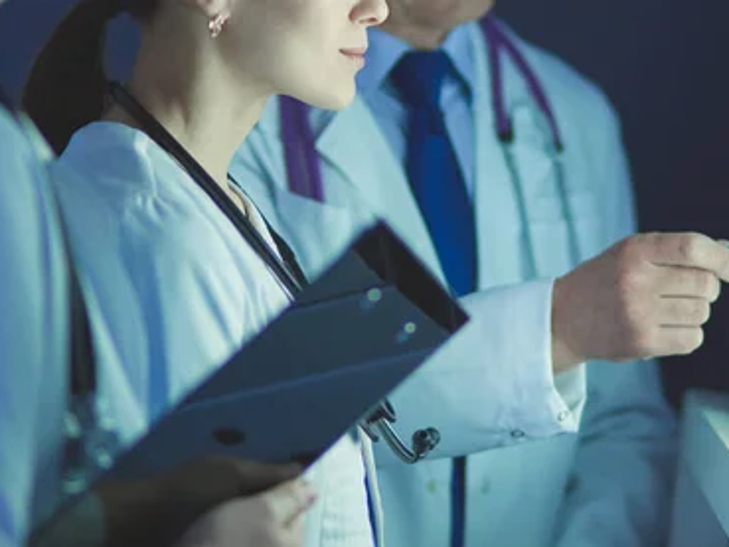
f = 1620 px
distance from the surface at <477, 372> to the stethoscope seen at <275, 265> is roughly 9.3 inches
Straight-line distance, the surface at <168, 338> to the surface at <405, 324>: 5.3 inches.
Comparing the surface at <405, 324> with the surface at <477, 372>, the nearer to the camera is the surface at <405, 324>.
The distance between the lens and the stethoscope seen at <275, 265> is 38.7 inches.
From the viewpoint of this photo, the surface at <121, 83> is 38.7 inches away.
